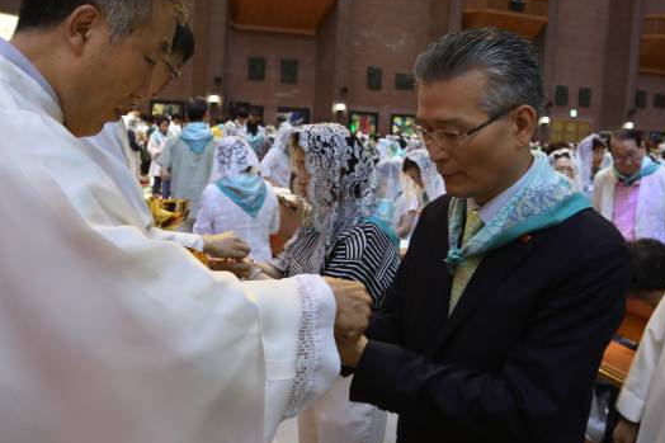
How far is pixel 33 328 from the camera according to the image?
106 cm

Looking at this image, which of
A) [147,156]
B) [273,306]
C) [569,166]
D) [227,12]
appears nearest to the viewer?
[273,306]

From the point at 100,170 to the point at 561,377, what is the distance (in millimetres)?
1031

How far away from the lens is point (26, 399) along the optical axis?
1.07 meters

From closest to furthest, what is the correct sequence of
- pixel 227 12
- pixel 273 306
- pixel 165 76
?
pixel 273 306, pixel 165 76, pixel 227 12

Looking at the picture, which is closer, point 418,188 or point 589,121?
point 418,188

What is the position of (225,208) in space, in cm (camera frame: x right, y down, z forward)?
(-75, -10, 454)

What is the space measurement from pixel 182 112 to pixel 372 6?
7410 millimetres

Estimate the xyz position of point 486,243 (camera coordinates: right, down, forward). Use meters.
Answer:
(0.35, 0.05, 1.57)

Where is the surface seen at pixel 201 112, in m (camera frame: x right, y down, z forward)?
(-1.55, -1.29, 7.59)

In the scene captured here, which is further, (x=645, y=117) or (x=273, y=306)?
(x=645, y=117)

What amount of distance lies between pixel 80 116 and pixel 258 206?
325 centimetres

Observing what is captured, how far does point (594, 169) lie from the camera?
11.4 metres

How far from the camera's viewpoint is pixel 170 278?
3.63 feet

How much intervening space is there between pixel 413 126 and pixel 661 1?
12.7 meters

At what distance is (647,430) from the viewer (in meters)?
2.42

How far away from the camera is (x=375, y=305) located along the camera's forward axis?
2.37m

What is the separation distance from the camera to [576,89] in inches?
954

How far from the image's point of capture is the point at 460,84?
1.52 m

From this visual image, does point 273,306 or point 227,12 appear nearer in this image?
point 273,306

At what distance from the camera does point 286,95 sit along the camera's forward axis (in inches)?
819

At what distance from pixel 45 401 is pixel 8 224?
30cm

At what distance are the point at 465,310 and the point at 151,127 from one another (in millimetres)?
14501
